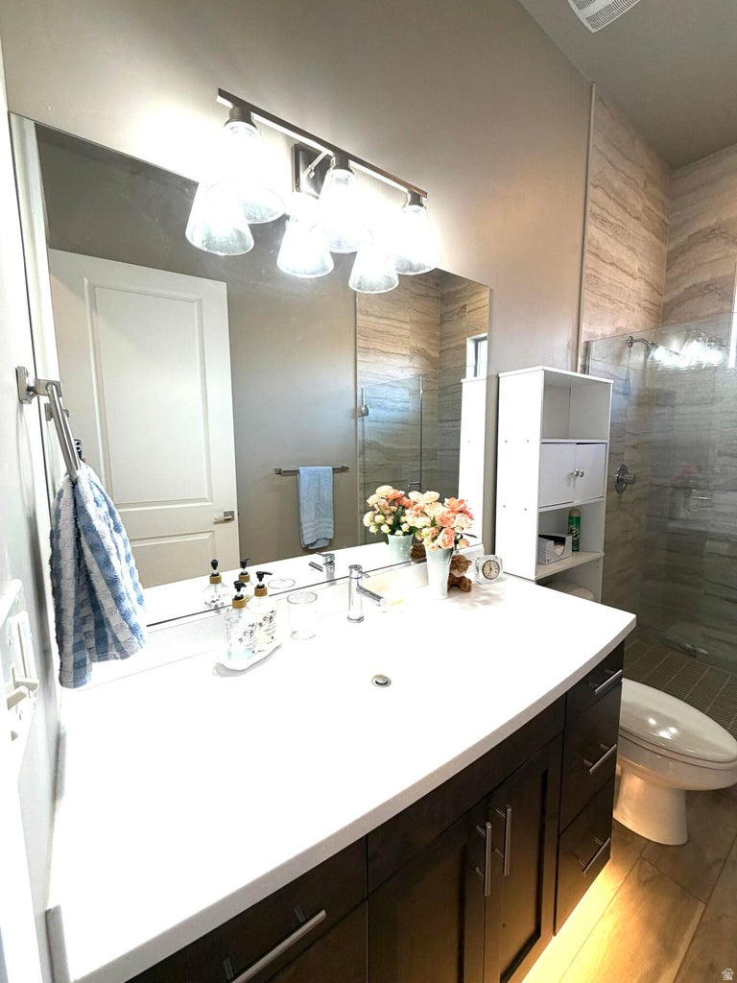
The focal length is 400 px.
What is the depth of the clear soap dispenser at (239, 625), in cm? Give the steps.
Edges: (240, 580), (232, 670)
Real size ≈ 21.8 cm
Size in pixels = √((240 - 232)² + (670 - 580)²) = 90 px
Distance = focal length × real size / size in pixels = 400 × 21.8 / 90 = 96.9 cm
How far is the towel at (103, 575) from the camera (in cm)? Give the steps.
Edges: (67, 475), (84, 686)
Real size ≈ 34.2 cm
Size in pixels = √((84 - 67)² + (686 - 475)²) = 212 px
Distance = focal length × real size / size in pixels = 400 × 34.2 / 212 = 64.5 cm
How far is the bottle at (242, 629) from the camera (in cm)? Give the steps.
Edges: (241, 582), (237, 668)
Real size ≈ 20.9 cm
Size in pixels = √((241 - 237)² + (668 - 582)²) = 86 px
Distance = focal length × real size / size in pixels = 400 × 20.9 / 86 = 97.2 cm
